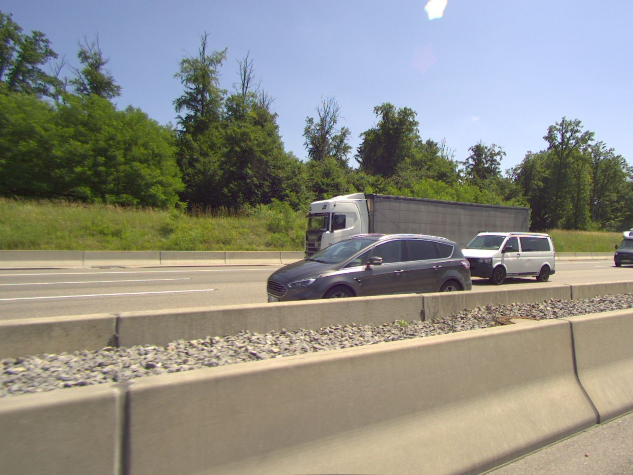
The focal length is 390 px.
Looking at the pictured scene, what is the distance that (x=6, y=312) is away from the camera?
7.69m

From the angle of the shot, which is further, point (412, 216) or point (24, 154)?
point (24, 154)

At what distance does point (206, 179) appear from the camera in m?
46.9

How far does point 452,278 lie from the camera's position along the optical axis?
8350mm

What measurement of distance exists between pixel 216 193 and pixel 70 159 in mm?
16977

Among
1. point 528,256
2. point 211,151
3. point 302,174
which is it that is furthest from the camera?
point 211,151

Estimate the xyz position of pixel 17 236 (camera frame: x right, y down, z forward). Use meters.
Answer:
(-16.20, -0.02, 22.17)

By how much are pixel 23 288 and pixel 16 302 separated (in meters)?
2.58

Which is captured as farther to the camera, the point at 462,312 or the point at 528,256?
the point at 528,256

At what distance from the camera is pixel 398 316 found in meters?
4.79

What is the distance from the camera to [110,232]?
2505 centimetres

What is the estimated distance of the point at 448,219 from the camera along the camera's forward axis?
23.1 metres

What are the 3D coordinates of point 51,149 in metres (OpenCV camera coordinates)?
(-19.96, -6.39, 30.70)

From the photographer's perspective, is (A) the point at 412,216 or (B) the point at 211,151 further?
(B) the point at 211,151

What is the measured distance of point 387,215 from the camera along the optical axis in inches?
823

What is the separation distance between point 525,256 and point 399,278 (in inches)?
397

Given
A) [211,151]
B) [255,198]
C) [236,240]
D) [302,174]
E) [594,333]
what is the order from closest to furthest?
1. [594,333]
2. [236,240]
3. [255,198]
4. [302,174]
5. [211,151]

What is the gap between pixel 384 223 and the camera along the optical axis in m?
20.8

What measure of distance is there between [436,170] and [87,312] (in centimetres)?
6086

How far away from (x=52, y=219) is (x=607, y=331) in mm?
28017

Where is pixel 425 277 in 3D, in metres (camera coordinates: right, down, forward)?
(2.32, 0.82, 8.12)

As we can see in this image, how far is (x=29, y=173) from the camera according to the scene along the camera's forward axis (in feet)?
103

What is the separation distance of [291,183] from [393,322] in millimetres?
43715
